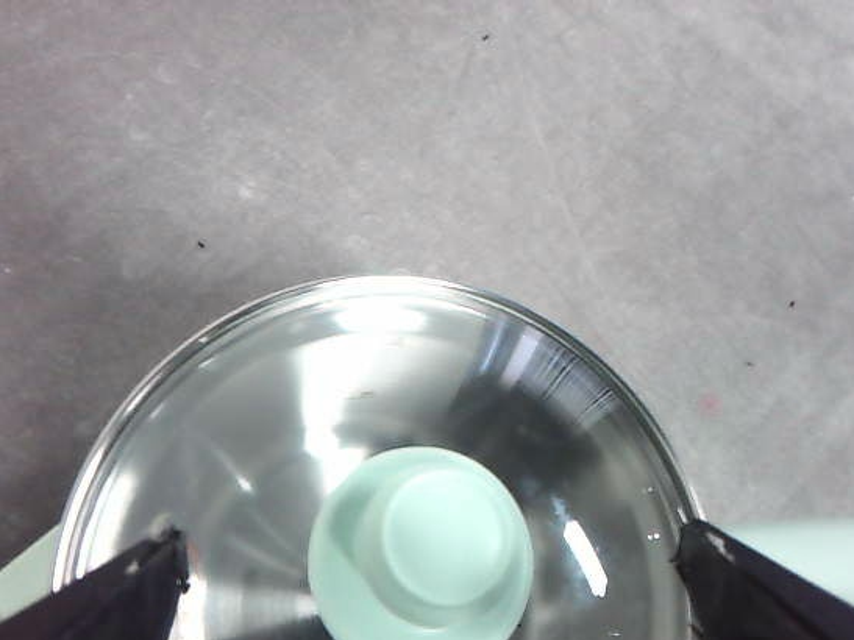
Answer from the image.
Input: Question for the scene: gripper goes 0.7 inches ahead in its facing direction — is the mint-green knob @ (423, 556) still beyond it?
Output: no
